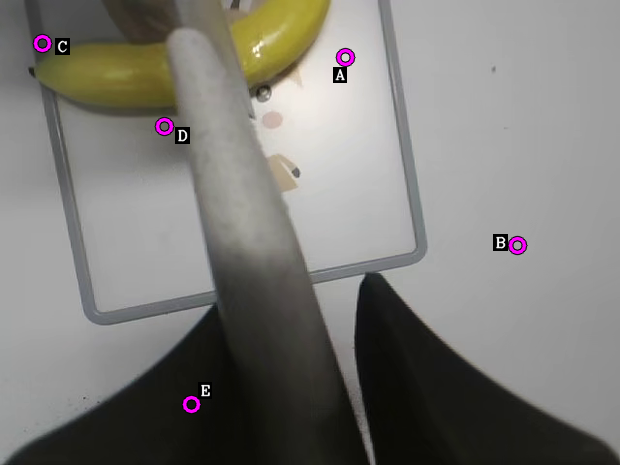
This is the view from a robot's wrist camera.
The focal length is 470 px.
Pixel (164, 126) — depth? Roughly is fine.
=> 29cm.
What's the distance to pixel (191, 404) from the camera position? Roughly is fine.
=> 7cm.
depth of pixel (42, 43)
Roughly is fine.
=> 29cm.
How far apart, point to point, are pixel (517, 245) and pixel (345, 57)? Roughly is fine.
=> 17cm.
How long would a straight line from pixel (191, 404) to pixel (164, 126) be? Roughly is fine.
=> 25cm.
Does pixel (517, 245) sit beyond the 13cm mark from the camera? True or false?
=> True.
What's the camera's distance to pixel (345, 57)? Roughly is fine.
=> 30cm.
